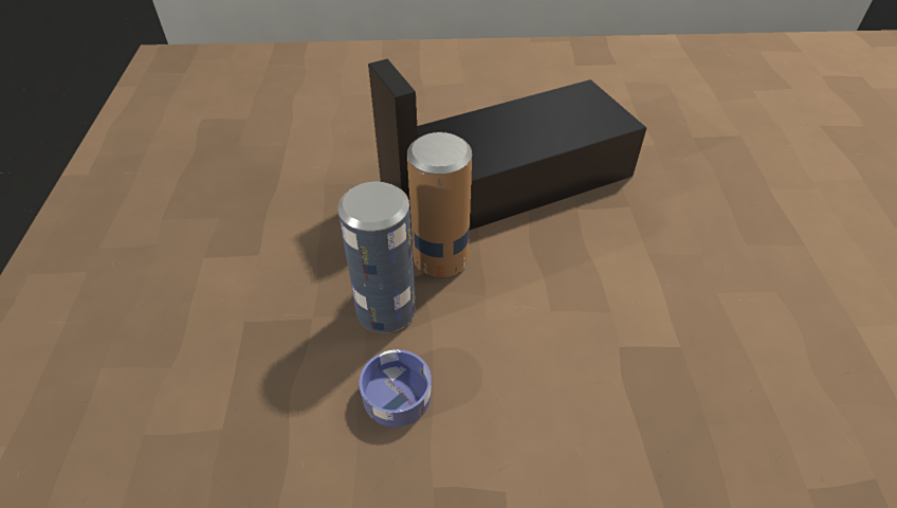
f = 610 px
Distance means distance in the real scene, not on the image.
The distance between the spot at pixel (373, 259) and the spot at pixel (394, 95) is 15 cm.
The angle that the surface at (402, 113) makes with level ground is 90 degrees.
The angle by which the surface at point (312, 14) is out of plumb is 0 degrees.
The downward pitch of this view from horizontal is 47 degrees.
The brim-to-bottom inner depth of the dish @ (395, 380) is 2 cm.
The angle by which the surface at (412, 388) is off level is 0 degrees.
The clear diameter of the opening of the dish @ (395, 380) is 5 cm.
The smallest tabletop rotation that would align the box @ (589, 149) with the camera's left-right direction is 25 degrees.
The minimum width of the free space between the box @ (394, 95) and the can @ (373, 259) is 9 cm.
